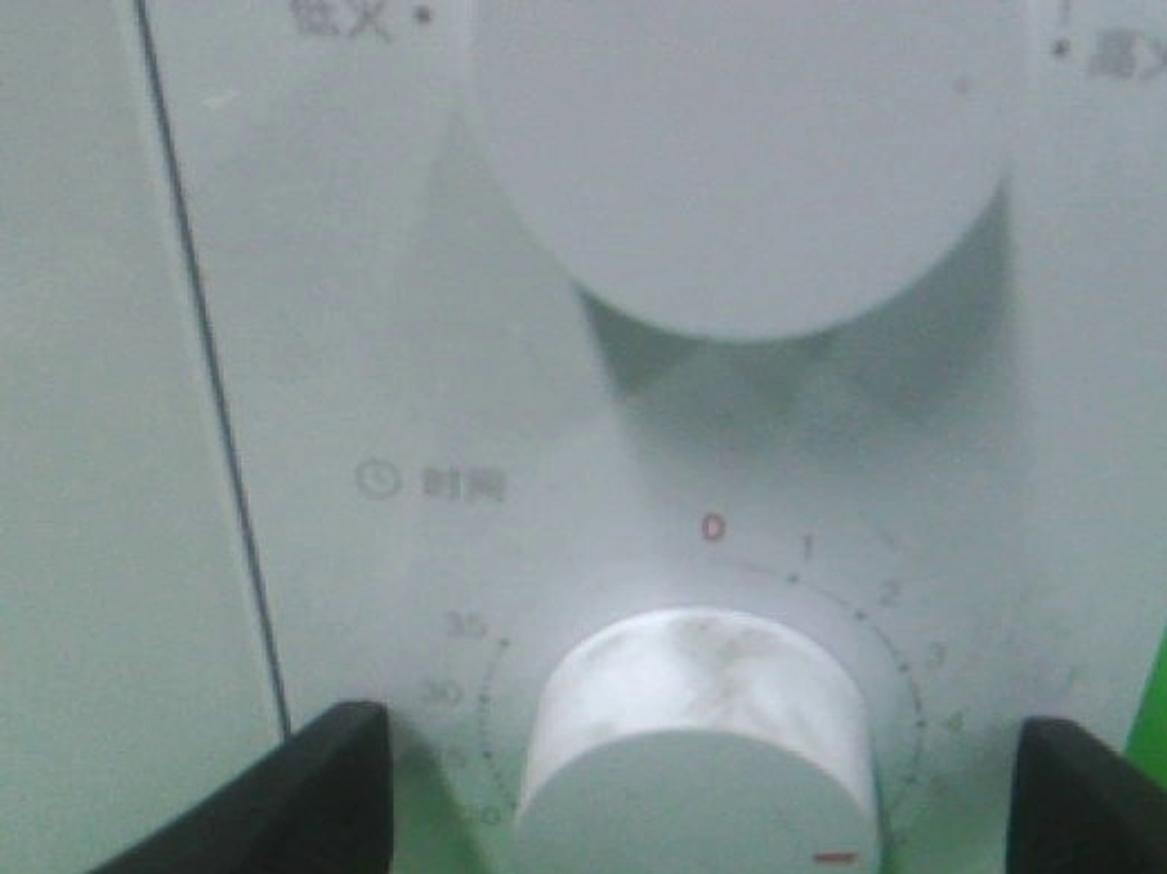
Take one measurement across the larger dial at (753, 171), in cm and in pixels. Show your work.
Real size ~ 3.5 cm
Opposite edges: (492, 171), (1000, 171)
Size in pixels = 1000 - 492 = 508 px
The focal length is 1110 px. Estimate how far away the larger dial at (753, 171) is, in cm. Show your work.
Distance = focal length * real size / size in pixels = 1110 * 3.5 / 508 = 7.6 cm
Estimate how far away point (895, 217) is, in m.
0.08
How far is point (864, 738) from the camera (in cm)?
11.5
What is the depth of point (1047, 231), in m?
0.10
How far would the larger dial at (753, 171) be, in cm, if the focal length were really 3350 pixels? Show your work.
Distance = focal length * real size / size in pixels = 3350 * 3.5 / 508 = 23.1 cm
